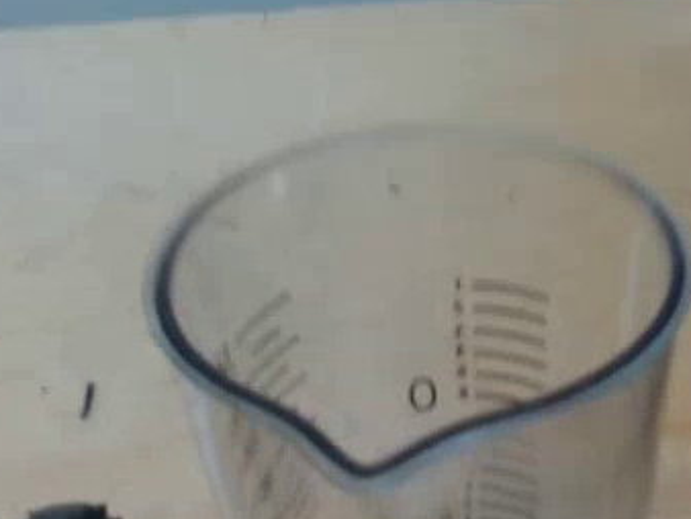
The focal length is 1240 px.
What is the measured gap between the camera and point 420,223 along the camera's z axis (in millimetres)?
144

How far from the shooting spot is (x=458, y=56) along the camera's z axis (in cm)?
40.9

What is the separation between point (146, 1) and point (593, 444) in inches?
31.67

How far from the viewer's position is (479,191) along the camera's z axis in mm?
139

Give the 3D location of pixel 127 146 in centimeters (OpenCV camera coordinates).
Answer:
(-6.3, -3.3, 37.4)

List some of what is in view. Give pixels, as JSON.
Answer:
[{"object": "clear plastic measuring glass", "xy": [420, 405]}]

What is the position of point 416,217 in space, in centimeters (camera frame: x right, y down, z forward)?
(0.8, -0.5, 14.3)

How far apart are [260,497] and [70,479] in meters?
0.156

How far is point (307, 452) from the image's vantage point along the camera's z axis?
0.100 metres

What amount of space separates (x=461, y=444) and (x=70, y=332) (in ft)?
0.701

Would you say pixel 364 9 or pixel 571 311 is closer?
pixel 571 311

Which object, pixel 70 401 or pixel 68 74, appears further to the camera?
pixel 68 74

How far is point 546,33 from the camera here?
41.9cm

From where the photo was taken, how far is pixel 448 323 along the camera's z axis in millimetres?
149

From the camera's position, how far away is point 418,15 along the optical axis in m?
0.438

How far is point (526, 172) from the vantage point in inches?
5.33

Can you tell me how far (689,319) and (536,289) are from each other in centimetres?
15.4

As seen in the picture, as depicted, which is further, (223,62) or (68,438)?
(223,62)
